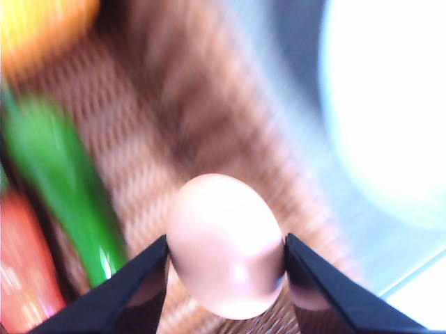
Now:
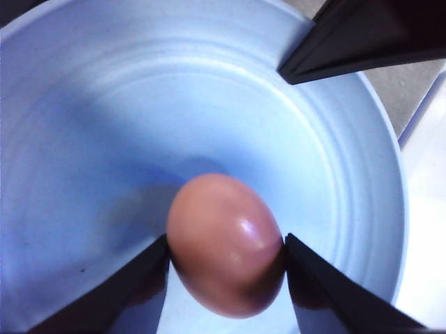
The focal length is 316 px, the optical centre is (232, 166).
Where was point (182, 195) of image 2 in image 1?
moved
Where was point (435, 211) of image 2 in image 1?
out of view
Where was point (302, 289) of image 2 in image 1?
on the gripper
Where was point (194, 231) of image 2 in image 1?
moved
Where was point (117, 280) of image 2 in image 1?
on the gripper
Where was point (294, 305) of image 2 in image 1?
on the gripper
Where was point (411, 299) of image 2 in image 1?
out of view
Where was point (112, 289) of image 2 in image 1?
on the gripper
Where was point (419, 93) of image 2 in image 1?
out of view
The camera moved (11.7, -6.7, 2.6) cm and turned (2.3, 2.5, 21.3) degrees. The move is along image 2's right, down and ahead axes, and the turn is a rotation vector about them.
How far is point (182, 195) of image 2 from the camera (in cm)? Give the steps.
In image 1: it moved, so can't triangulate
Depth by eye ≈ 12.0 cm
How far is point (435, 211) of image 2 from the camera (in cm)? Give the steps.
In image 1: out of view, so can't triangulate
Depth by eye ≈ 27.3 cm
